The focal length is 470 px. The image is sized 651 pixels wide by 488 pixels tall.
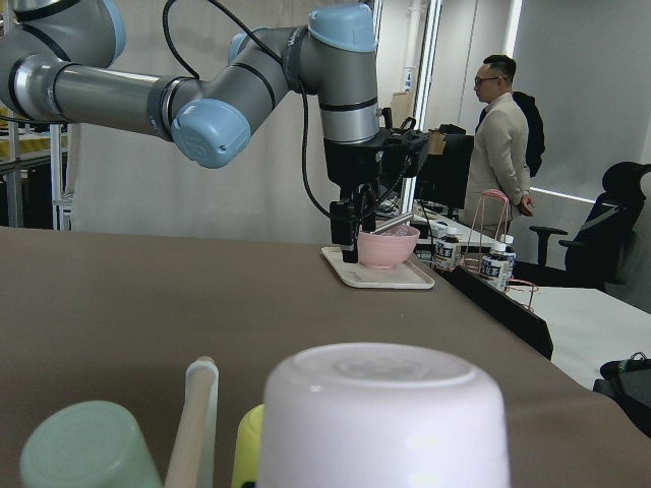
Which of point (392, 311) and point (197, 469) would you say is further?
point (392, 311)

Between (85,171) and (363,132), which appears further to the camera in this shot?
(85,171)

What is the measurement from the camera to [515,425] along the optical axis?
1.895ft

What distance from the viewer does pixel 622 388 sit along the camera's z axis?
65.3 centimetres

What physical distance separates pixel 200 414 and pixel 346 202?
38.3 cm

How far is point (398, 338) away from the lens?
79.7 centimetres

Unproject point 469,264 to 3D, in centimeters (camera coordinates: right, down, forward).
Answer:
(35.7, 5.6, 117.6)

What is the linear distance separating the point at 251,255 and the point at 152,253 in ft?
0.784

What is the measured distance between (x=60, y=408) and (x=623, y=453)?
0.641m

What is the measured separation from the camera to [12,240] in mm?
1128

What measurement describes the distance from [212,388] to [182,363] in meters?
0.391

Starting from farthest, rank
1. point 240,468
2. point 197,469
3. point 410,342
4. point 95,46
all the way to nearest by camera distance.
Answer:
point 410,342 > point 95,46 > point 240,468 > point 197,469

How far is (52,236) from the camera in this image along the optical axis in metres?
1.202

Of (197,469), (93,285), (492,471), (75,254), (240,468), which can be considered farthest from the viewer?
(75,254)

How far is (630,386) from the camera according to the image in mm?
655

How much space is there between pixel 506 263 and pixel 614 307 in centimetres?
56.8

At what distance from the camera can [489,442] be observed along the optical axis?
0.571 ft

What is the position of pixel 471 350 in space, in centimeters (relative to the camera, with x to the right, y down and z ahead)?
(23.8, 17.7, 77.4)

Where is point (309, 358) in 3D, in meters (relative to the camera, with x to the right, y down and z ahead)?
(-0.005, 0.037, 0.151)

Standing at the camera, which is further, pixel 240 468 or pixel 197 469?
pixel 240 468

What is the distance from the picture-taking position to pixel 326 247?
1.309 m

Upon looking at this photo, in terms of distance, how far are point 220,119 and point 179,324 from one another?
39.9 cm

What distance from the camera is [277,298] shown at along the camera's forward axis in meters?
0.925
